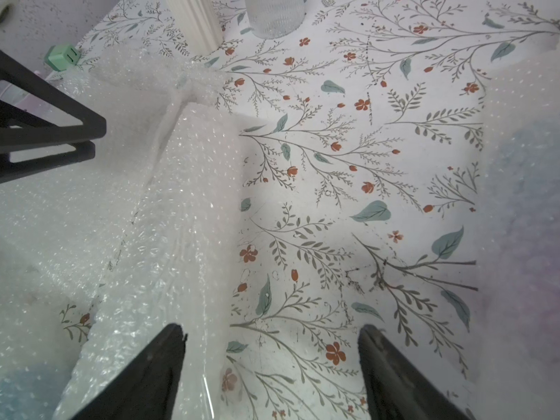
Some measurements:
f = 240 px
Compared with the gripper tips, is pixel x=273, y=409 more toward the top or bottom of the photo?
bottom
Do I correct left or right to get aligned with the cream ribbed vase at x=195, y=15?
left
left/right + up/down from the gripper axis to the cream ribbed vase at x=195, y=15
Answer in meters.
0.111 to the left, then 0.166 up
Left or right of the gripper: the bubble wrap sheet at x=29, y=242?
left
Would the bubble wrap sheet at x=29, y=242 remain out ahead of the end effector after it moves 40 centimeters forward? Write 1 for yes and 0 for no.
0
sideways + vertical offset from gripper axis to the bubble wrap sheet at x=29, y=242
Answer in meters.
0.310 to the left, then 0.085 down
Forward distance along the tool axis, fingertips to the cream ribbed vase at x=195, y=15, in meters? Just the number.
0.350
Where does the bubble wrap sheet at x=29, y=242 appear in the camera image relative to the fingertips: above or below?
above
